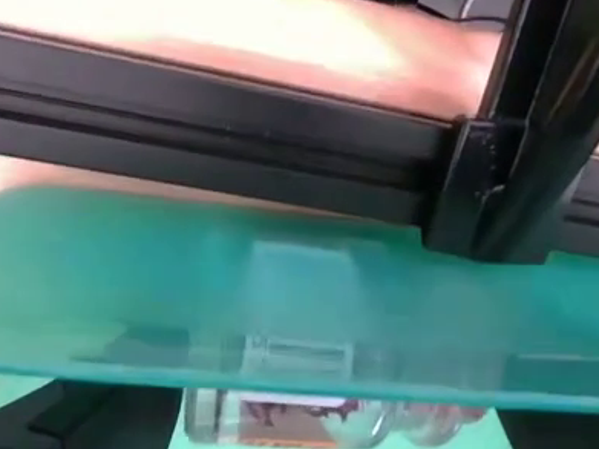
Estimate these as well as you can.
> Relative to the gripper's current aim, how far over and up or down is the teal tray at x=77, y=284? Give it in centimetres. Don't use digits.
Left: four centimetres, then up: three centimetres.
